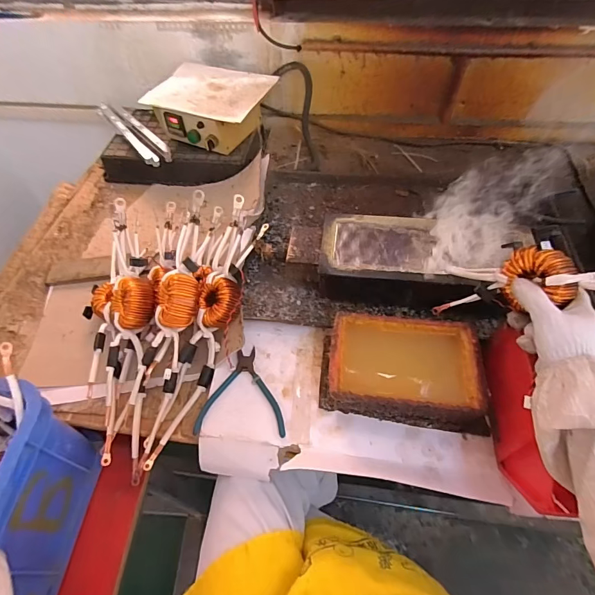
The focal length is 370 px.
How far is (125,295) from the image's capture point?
22.43 inches

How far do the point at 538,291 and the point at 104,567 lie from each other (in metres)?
0.650

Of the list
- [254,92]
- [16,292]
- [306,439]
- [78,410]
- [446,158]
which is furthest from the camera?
[446,158]

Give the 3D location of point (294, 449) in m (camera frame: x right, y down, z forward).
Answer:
(-0.004, 0.205, 0.503)

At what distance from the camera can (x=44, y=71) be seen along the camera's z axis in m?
0.976

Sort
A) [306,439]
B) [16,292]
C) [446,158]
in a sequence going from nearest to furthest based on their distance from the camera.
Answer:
1. [306,439]
2. [16,292]
3. [446,158]

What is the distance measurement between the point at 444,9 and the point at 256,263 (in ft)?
2.110

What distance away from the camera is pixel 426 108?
0.901 metres

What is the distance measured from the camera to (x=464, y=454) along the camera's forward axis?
49.1 centimetres

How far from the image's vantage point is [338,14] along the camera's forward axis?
2.604 ft

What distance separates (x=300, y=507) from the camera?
52.6cm

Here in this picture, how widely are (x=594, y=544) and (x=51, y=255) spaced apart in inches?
35.78

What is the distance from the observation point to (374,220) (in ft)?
2.108

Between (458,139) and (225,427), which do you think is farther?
(458,139)

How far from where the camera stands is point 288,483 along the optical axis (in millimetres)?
535

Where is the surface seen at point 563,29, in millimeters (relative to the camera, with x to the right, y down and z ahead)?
(544, -549, 760)

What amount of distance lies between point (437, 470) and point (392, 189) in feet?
1.813

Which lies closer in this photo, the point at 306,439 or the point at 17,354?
the point at 306,439

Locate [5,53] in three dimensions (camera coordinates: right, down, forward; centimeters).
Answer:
(-74.6, -62.4, 94.2)

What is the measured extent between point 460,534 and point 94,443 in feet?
3.366

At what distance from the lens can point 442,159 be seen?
89.4cm

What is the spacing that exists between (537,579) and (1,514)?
121.4 centimetres
